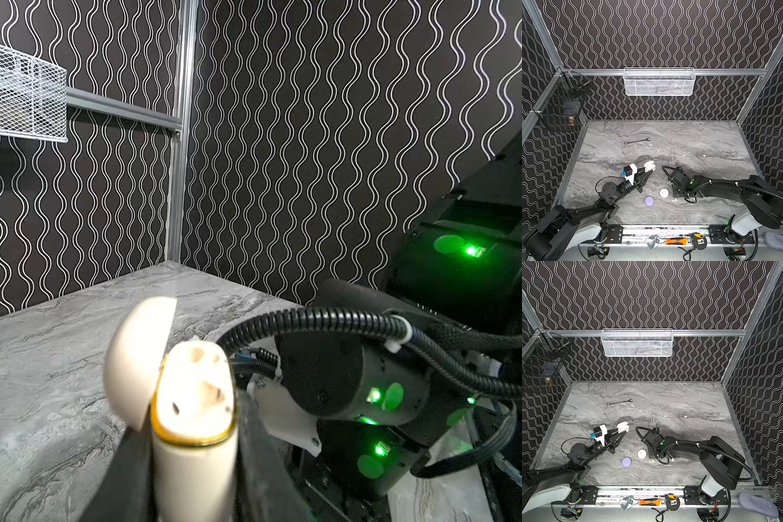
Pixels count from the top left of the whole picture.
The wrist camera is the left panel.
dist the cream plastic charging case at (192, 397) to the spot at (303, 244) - 714 mm.
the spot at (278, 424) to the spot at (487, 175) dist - 226 mm.
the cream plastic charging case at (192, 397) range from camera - 71 mm.
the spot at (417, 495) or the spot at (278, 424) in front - The spot at (278, 424).
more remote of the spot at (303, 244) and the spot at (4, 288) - The spot at (303, 244).
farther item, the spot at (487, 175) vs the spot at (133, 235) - The spot at (133, 235).
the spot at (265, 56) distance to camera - 717 mm.
